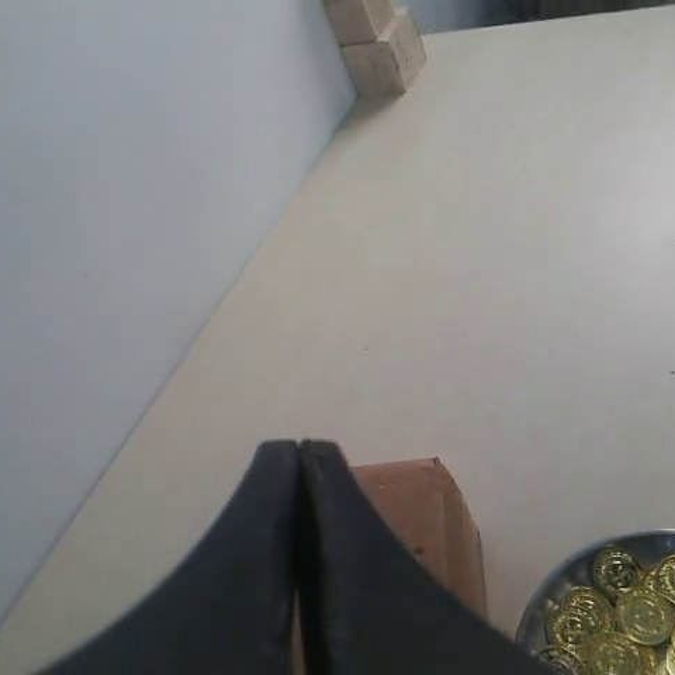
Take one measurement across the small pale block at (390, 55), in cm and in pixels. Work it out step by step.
Physical size: about 11.1 cm
Endpoints: (350, 74), (421, 41)
Size in the image = sqrt((421 - 350)^2 + (74 - 41)^2) = 78 px
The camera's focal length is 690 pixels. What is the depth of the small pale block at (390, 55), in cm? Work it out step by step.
Depth = focal length * physical size / size in the image = 690 * 11.1 / 78 = 98.2 cm
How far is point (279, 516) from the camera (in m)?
0.090
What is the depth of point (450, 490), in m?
0.459
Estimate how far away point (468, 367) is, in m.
0.630
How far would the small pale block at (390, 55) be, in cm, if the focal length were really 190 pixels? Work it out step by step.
Depth = focal length * physical size / size in the image = 190 * 11.1 / 78 = 27.0 cm
